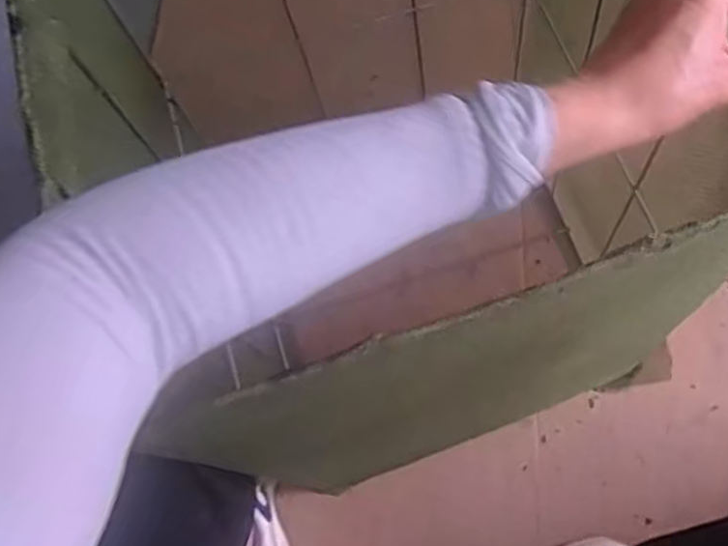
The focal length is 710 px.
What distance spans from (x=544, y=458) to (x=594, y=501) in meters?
0.073

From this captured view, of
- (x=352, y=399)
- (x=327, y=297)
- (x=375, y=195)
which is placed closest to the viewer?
(x=375, y=195)

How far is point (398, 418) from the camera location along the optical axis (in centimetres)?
52.0

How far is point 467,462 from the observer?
0.836 m

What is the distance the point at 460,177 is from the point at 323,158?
5.7 cm

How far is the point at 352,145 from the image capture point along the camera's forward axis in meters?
0.279

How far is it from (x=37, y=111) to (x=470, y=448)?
605 mm

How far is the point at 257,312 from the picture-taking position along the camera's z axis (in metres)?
0.290

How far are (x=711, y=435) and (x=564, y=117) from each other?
0.665 meters

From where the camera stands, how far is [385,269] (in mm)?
930

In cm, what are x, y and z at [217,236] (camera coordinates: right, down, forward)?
(-5.0, -1.4, 26.1)

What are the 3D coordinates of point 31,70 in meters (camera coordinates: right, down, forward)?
(-0.173, -0.109, 0.402)

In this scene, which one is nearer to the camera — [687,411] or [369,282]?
[687,411]

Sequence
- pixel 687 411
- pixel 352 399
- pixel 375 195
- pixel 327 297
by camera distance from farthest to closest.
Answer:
pixel 327 297, pixel 687 411, pixel 352 399, pixel 375 195

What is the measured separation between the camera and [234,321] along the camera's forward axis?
0.287m

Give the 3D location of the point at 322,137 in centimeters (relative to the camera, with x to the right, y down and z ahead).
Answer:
(-1.5, -5.4, 28.4)

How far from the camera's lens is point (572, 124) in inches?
11.53

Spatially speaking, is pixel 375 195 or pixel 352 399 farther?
pixel 352 399

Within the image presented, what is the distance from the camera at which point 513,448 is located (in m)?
0.838

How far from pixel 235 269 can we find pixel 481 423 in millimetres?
607

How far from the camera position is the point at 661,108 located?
0.303m

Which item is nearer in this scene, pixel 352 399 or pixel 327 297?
pixel 352 399
